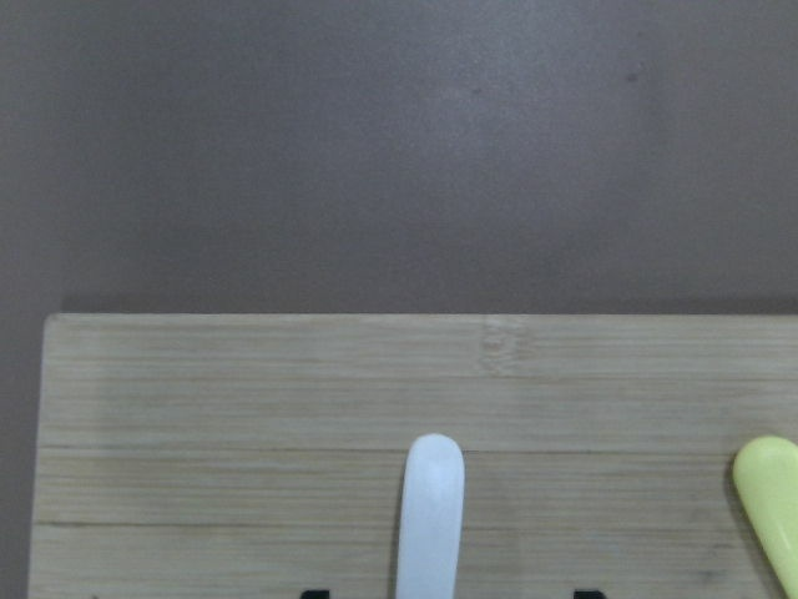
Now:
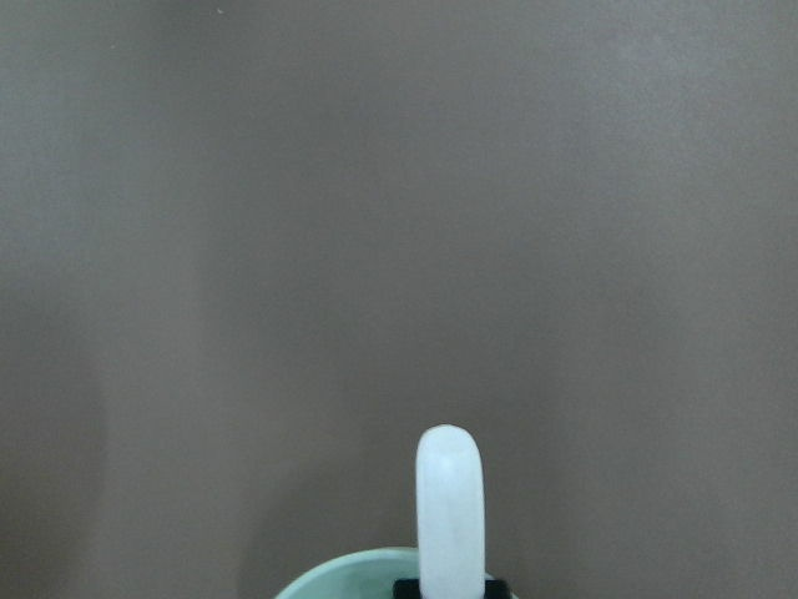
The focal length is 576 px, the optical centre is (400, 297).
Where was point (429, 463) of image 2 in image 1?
moved
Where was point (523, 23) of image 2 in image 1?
out of view
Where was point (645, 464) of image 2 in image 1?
out of view
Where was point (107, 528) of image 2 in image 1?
out of view
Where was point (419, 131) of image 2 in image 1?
out of view
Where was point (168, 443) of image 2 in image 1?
out of view
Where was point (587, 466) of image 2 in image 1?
out of view
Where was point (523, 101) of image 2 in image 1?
out of view
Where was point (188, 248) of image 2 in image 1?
out of view
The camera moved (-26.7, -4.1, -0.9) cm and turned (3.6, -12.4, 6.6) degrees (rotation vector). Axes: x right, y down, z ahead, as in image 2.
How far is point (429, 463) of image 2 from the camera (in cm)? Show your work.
Match in image 1: it moved, so can't triangulate
Depth ≈ 15.2 cm
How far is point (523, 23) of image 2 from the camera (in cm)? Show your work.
Match in image 1: out of view, so can't triangulate
Depth ≈ 28.7 cm
